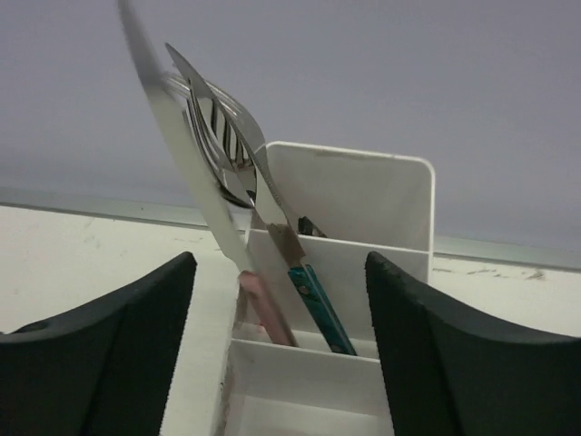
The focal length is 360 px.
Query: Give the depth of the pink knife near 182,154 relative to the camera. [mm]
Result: 154 mm.
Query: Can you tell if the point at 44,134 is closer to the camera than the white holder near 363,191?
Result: No.
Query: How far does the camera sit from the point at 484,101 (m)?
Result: 0.252 m.
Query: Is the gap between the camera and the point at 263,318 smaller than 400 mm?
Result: Yes.
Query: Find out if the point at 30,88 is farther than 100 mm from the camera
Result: Yes.
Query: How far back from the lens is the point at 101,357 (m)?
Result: 0.083 m.
